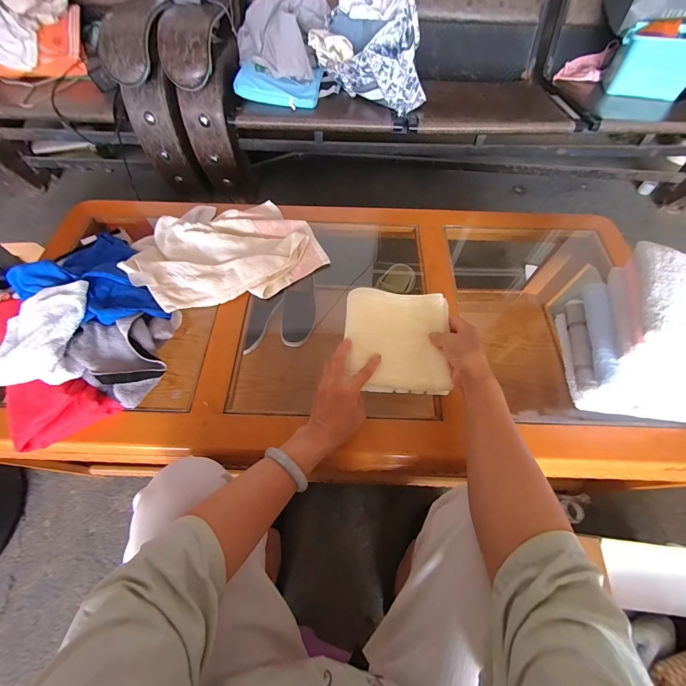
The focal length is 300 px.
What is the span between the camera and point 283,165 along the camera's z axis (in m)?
1.228

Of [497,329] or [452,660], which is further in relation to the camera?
[497,329]

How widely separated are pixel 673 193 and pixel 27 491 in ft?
7.889

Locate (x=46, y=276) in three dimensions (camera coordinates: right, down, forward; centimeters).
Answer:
(-49.3, -11.0, 50.8)

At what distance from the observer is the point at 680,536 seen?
73.2 centimetres

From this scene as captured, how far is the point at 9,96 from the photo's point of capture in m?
0.995

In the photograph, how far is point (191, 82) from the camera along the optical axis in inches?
33.90

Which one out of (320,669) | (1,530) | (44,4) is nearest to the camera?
(320,669)

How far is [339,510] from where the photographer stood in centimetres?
74.6

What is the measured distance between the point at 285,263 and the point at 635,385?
589mm

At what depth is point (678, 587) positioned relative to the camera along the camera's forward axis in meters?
0.544

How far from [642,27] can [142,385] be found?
180.3 centimetres

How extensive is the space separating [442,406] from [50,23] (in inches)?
69.37

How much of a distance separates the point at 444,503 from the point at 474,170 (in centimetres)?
127.2

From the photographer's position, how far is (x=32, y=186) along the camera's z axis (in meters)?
1.275

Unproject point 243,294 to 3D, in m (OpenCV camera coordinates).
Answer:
(-0.192, -0.093, 0.589)

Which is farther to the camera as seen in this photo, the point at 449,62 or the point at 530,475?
the point at 449,62

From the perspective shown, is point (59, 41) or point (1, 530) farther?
point (59, 41)

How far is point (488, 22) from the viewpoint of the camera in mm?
1137

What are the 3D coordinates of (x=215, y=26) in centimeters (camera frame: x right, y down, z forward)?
(-39.5, -98.3, 94.8)

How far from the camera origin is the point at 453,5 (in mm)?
1113

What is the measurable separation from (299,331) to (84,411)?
53.2 cm

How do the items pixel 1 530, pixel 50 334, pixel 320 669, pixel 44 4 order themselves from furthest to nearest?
pixel 44 4 → pixel 1 530 → pixel 50 334 → pixel 320 669
